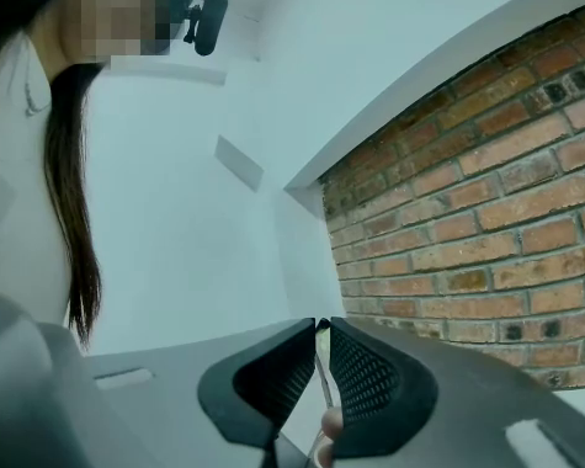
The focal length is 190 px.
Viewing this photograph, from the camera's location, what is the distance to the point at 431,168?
0.334 meters

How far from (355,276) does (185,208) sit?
0.621 meters

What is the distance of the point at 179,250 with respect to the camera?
0.578 m

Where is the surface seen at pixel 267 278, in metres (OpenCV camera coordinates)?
(-0.084, 0.150, 0.622)

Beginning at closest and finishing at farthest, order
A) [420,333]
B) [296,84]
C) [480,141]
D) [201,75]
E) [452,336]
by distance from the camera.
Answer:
[480,141] → [452,336] → [420,333] → [296,84] → [201,75]

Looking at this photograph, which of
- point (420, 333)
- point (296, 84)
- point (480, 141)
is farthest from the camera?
point (296, 84)

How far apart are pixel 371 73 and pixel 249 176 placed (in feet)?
1.736

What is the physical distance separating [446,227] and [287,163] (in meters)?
0.509

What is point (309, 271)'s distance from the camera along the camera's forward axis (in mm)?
657

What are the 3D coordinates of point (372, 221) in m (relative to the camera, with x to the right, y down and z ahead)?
(0.233, -0.038, 0.508)

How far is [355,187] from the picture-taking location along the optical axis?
1.846 ft

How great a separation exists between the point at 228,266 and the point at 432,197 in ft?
2.024

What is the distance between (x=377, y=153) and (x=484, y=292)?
44.4 cm

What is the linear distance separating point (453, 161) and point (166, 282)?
83.9 centimetres

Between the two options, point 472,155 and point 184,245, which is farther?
point 184,245

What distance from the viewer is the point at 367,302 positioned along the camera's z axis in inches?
21.12

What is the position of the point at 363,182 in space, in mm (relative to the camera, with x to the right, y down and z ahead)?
(215, -158, 526)

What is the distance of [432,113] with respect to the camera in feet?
1.008

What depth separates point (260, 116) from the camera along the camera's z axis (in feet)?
2.469

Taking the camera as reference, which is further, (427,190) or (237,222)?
(237,222)

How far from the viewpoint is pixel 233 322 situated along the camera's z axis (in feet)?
1.858

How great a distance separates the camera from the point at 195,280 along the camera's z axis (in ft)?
1.872

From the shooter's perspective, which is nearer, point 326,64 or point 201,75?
point 326,64
